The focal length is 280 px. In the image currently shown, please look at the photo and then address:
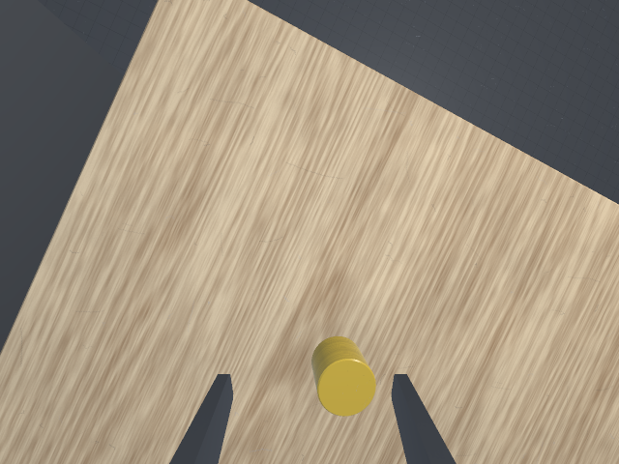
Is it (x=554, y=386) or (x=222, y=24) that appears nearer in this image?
(x=222, y=24)

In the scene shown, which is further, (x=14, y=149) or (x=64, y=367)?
(x=14, y=149)

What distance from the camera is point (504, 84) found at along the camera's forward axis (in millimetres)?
1095

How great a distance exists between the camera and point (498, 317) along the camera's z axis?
218mm

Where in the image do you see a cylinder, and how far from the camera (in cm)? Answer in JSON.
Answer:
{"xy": [342, 377], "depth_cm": 17.3}

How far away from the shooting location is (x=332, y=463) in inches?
8.34

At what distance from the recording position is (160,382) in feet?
0.64

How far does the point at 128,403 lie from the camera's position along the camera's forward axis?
0.636 ft

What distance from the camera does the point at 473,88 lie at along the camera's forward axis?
1084 mm

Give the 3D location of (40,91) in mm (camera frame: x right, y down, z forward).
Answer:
(-431, -225, 454)

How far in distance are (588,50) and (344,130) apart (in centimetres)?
156.3

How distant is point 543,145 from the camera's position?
44.40 inches

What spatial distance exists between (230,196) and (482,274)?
0.19 meters

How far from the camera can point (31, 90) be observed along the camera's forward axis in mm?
440

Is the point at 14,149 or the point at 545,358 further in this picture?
the point at 14,149

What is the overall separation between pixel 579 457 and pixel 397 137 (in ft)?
0.99

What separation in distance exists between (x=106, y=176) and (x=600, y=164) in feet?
5.44

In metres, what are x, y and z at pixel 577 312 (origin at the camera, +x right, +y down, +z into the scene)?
(0.213, 0.064, 0.225)
